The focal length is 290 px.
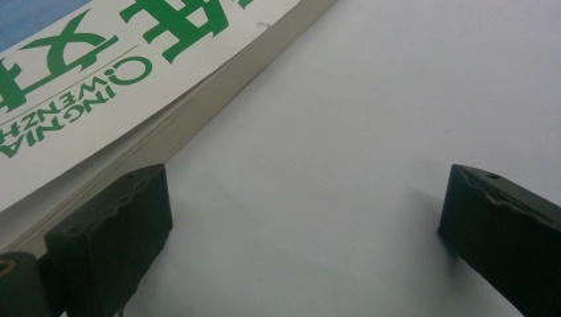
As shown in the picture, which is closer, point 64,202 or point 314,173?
point 64,202

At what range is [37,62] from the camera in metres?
0.104

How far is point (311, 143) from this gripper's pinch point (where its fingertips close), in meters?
0.015

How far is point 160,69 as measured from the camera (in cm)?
10.3

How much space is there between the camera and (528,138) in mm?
115

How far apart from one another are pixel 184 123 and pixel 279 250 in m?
0.056

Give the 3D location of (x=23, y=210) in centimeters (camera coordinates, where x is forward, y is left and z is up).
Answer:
(7.5, 6.7, -1.4)

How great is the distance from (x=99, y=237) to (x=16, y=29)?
0.361 ft

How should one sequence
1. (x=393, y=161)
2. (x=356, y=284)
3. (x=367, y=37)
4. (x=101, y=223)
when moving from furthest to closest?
(x=367, y=37)
(x=393, y=161)
(x=356, y=284)
(x=101, y=223)

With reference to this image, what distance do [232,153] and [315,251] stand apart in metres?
0.047

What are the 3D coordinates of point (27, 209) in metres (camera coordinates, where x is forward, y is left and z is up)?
(0.075, 0.067, -0.013)

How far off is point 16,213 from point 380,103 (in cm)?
12.7

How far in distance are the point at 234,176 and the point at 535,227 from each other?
3.31 inches

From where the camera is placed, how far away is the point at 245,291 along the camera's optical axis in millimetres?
88

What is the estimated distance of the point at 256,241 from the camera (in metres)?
0.095

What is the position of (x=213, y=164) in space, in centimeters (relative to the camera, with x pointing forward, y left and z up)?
(10.8, 2.5, -0.2)

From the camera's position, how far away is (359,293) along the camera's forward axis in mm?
88

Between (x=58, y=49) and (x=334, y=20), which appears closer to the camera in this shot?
(x=58, y=49)

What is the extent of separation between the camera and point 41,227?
0.076m

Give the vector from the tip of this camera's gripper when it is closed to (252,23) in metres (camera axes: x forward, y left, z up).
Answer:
(0.004, 0.020, 0.064)

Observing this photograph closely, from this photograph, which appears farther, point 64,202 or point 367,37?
point 367,37

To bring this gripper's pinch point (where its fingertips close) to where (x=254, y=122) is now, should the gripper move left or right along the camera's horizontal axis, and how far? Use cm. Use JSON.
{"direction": "left", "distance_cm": 1.9}

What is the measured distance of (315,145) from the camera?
0.112 m

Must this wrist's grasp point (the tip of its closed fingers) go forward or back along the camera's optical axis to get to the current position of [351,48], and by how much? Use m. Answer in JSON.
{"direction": "forward", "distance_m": 0.025}

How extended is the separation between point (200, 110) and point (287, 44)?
0.056 metres

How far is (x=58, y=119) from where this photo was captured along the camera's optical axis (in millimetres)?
90

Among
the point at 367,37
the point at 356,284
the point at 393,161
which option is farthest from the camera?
the point at 367,37
